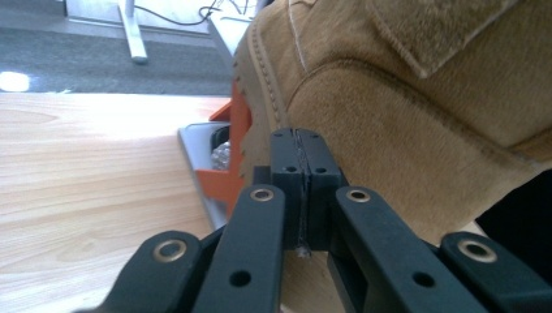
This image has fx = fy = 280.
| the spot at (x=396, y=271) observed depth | 5 cm. |
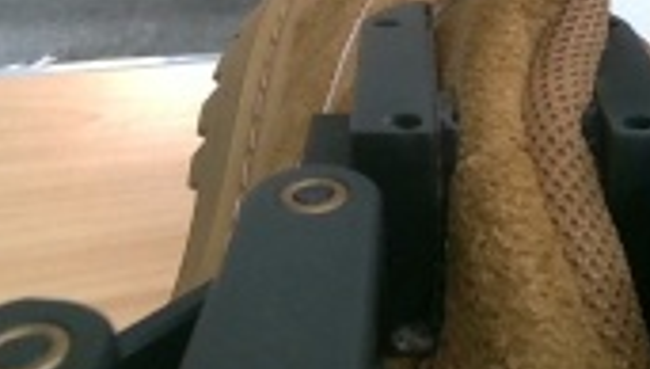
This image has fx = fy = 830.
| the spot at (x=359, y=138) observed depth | 8 cm. |
